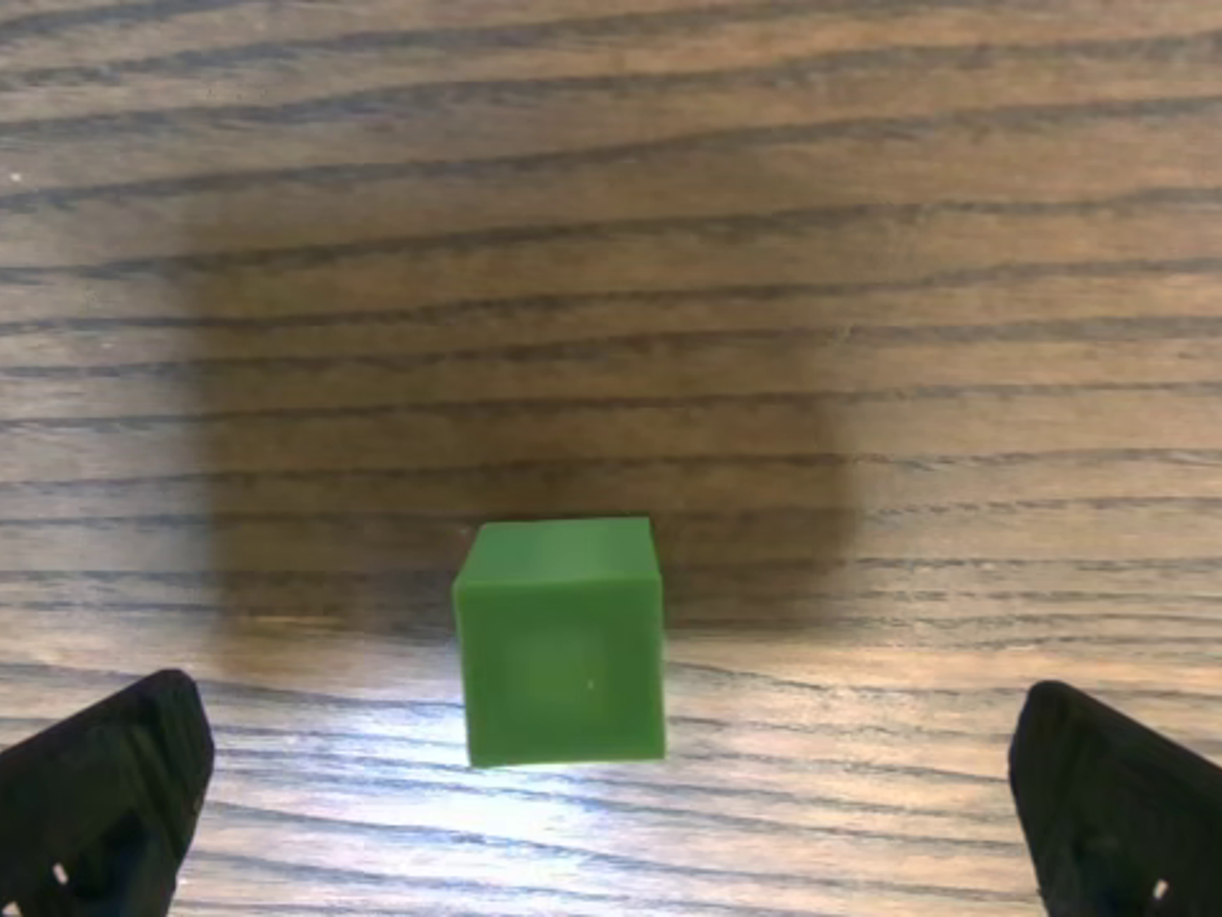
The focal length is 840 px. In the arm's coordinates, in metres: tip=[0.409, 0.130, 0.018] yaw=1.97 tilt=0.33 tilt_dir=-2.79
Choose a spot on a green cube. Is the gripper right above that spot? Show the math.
Green cube: pixel (558, 638)
Where the gripper would land: (606, 695)
Offset right in the picture ≈ -0.007 m
Offset up in the picture ≈ 0.007 m
Picture right, in the arm's axes = (cos(yaw), sin(yaw)) = (cos(1.97), sin(1.97)) = (-0.389, 0.921)
Picture up, in the arm's axes = (-sin(yaw), cos(yaw)) = (-0.921, -0.389)
Move = offset right · picture right + offset up · picture up = -0.007 · (-0.389, 0.921) + 0.007 · (-0.921, -0.389) = (-0.004, -0.009) m
Target = tip + move = (0.409, 0.130) + (-0.004, -0.009) = (0.405, 0.121) m
Distance to move = √((-0.004)² + (-0.009)²) = 0.010 m
Lined up (within 0.02 m)? 0.010 < 0.02, so yes
